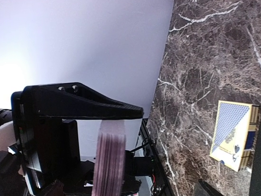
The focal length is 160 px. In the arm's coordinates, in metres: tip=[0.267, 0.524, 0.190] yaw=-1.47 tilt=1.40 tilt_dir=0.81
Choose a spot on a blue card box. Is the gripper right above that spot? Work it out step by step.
Blue card box: pixel (233, 133)
Where the gripper would land: (129, 192)
Offset right in the picture ≈ -0.044 m (measured in the arm's xy plane; from this camera angle, the point appears right of the landing spot)
Offset up in the picture ≈ 0.055 m
Picture right, in the arm's axes = (cos(yaw), sin(yaw)) = (cos(-1.47), sin(-1.47)) = (0.101, -0.995)
Picture up, in the arm's axes = (-sin(yaw), cos(yaw)) = (0.995, 0.101)
Move = offset right * picture right + offset up * picture up = -0.044 * (0.101, -0.995) + 0.055 * (0.995, 0.101) = (0.050, 0.049) m
Target = tip + move = (0.267, 0.524) + (0.050, 0.049) = (0.317, 0.573) m
Distance to move = sqrt(0.050^2 + 0.049^2) = 0.070 m
Lined up (within 0.02 m)? 0.070 >= 0.02, so no
